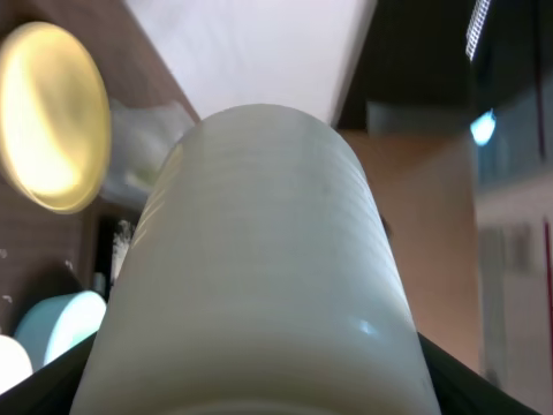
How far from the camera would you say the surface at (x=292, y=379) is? 5.8 centimetres
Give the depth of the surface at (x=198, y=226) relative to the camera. 7.8 centimetres
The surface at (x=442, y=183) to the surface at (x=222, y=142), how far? 103.6 centimetres
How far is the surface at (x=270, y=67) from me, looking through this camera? 73.0 centimetres
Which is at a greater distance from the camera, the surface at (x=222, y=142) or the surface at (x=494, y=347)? the surface at (x=494, y=347)
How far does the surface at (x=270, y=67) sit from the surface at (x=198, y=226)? 70.8 centimetres
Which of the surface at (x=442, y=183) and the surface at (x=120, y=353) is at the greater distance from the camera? the surface at (x=442, y=183)
